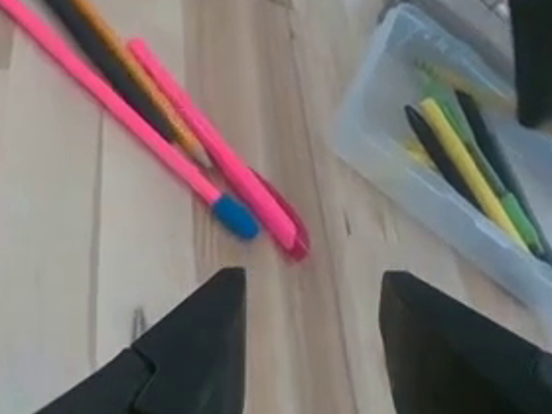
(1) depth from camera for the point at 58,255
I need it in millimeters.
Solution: 248
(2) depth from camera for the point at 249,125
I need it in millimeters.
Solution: 343
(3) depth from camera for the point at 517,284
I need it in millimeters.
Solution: 385
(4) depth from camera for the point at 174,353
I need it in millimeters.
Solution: 74
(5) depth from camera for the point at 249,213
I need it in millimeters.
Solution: 302
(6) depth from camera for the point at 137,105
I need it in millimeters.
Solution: 299
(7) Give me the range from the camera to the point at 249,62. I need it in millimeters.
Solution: 369
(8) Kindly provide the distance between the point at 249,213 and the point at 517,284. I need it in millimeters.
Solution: 181
